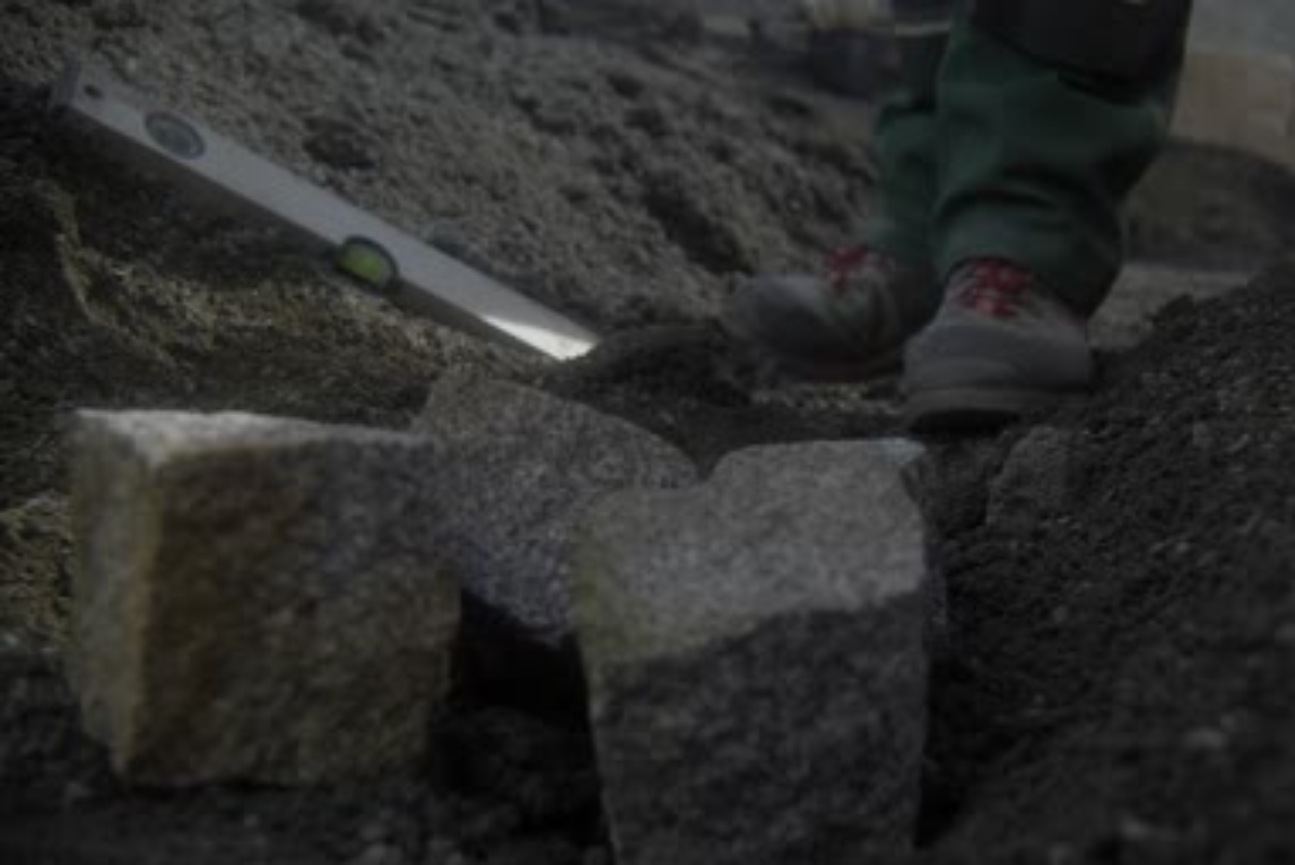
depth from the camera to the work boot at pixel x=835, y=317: 2.31 m.
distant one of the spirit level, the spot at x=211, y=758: The spirit level.
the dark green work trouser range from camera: 2.10 m.
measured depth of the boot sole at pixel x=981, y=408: 2.03 m.
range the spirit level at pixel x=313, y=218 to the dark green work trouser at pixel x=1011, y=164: 0.72 m.
